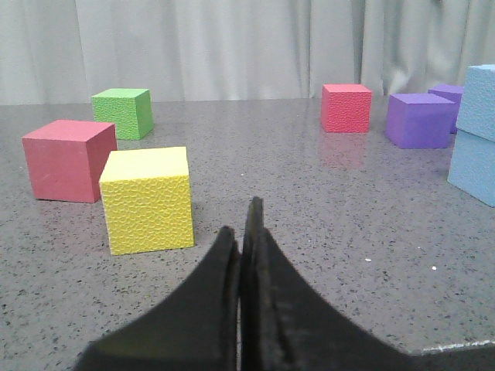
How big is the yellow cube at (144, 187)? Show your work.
Actual size: about 8.2 cm
Endpoints: (141, 149), (151, 250)
Size in the image = sqrt((151 - 141)^2 + (250 - 149)^2) = 101 px
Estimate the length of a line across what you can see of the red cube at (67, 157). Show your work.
Actual size: about 8.0 cm
Endpoints: (65, 200), (70, 120)
Size in the image = sqrt((70 - 65)^2 + (200 - 120)^2) = 80 px
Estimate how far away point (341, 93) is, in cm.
53.9
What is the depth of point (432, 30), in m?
0.792
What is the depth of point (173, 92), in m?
0.767
